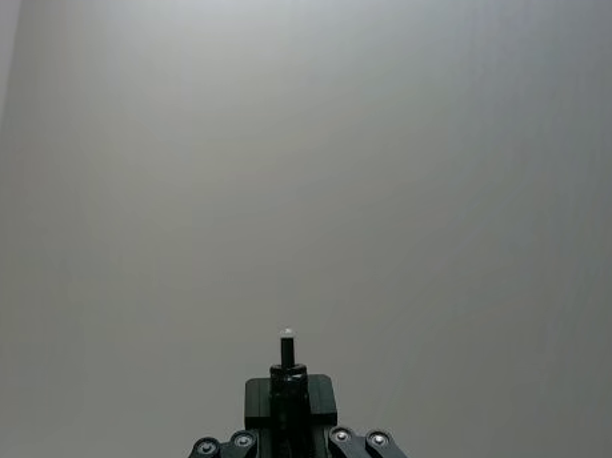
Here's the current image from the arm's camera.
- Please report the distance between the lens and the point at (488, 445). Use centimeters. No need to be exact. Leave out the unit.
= 42
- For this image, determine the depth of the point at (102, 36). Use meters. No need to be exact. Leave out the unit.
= 0.70
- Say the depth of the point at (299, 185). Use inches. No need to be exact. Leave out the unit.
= 21
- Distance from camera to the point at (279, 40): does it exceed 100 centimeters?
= no
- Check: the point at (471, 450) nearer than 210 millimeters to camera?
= no
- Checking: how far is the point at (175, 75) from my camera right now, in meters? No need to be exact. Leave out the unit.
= 0.62
